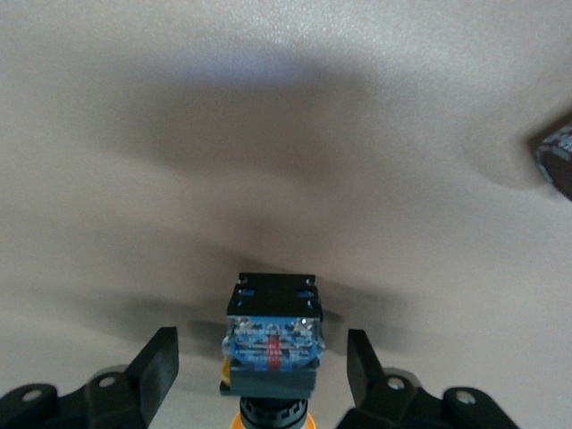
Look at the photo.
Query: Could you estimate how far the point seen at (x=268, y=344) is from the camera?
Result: 12.4 cm.
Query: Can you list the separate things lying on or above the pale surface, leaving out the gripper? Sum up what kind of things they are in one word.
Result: Objects
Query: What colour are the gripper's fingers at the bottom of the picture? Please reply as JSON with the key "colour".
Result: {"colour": "black"}
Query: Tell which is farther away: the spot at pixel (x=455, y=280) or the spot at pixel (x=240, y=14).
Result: The spot at pixel (x=455, y=280).
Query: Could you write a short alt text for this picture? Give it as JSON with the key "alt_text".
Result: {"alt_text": "Two black gripper fingers on either side of a small black and blue object, over a pale surface with soft shadows."}
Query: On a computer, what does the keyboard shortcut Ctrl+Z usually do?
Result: Undoes the last action
